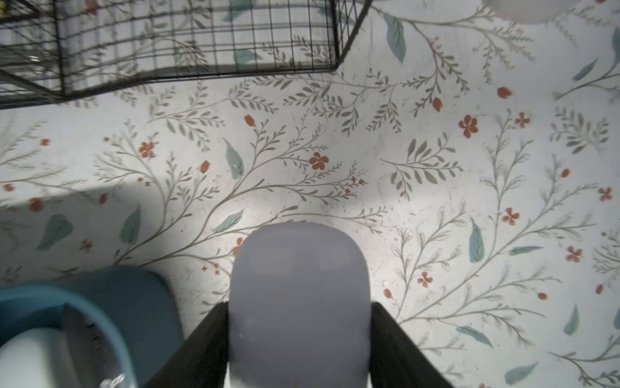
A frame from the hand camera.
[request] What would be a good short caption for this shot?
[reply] Tidying up among printed flowers
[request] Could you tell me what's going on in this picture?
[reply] Dark gripper fingers are around a smooth, pale grey rounded object above a floral-patterned surface, with a black wire basket and a teal container nearby.
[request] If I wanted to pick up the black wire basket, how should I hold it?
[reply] Grip it by its rim
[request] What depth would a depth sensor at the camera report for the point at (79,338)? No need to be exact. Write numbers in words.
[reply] Sixteen centimetres
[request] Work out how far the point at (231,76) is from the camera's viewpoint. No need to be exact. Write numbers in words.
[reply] Seventeen centimetres
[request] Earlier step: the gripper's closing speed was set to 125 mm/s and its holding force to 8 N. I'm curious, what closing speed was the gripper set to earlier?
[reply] 125 mm/s
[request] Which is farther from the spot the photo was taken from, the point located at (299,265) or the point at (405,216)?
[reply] The point at (405,216)
